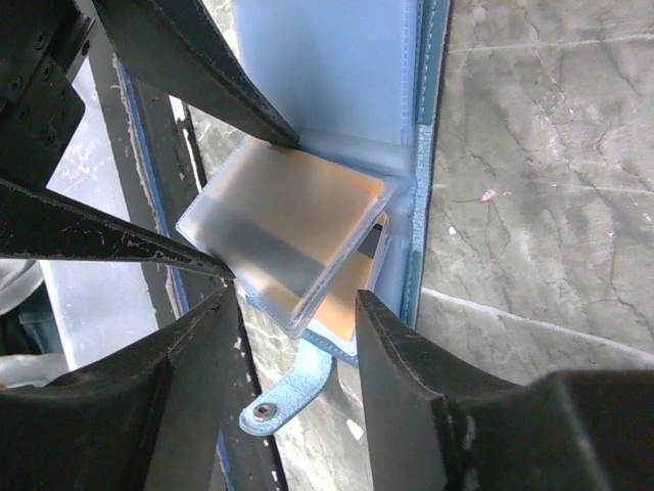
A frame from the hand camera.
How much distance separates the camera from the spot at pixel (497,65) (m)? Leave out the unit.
0.127
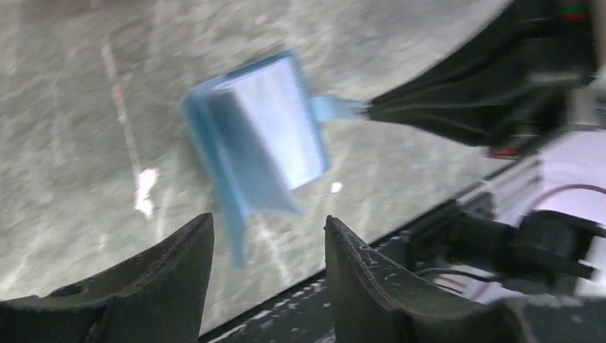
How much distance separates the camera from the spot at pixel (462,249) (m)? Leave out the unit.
0.466
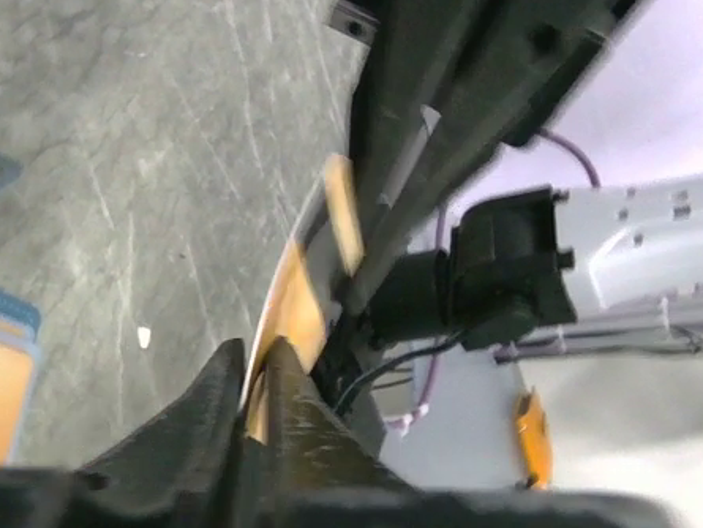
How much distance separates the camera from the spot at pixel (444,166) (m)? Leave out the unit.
0.175
